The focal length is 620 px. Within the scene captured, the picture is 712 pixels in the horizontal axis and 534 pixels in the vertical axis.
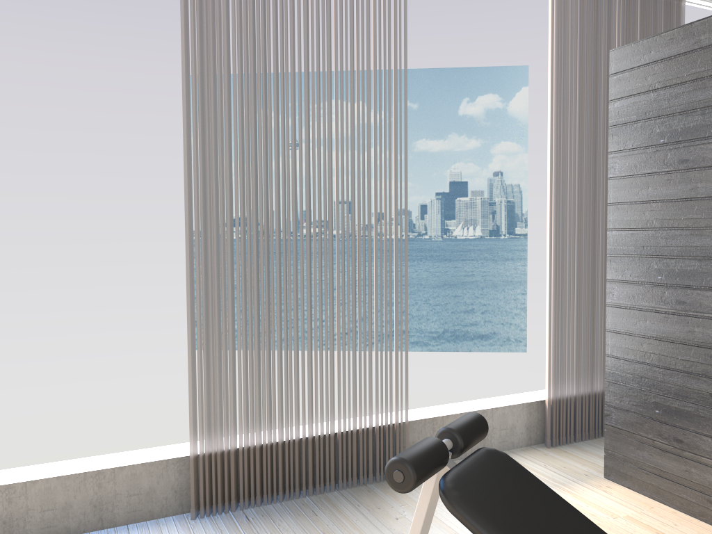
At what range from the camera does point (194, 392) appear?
2.71m

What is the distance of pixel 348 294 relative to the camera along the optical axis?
9.79 ft

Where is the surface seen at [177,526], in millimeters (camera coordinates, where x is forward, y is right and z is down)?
(2654, -768, 1115)

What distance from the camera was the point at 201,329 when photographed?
274 cm

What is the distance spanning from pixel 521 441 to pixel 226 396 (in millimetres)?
1812

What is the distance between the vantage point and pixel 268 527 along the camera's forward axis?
2.64 metres

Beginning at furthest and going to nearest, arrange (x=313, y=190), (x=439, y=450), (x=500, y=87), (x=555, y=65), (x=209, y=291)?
(x=500, y=87) > (x=555, y=65) > (x=313, y=190) > (x=209, y=291) > (x=439, y=450)

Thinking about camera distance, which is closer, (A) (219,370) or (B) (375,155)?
(A) (219,370)

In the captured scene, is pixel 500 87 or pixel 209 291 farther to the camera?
pixel 500 87

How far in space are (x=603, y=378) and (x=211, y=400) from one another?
2.38 meters

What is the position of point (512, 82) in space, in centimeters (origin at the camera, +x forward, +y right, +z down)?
(3139, 795, -940)

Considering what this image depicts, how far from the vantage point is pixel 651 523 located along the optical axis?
2.65m

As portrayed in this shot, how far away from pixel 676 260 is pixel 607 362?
648 mm

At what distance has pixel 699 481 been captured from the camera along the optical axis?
267cm

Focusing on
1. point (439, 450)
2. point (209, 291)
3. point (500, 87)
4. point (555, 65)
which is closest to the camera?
point (439, 450)

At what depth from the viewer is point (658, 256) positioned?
282 cm

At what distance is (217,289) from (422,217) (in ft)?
97.8

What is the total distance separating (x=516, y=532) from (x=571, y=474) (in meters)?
2.07

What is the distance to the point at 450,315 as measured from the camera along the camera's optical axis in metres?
32.2

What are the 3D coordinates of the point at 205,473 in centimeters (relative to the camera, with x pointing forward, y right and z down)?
(280, -68, 94)

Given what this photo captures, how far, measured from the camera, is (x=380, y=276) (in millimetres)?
3058

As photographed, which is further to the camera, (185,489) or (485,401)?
(485,401)

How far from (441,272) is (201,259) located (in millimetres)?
29958
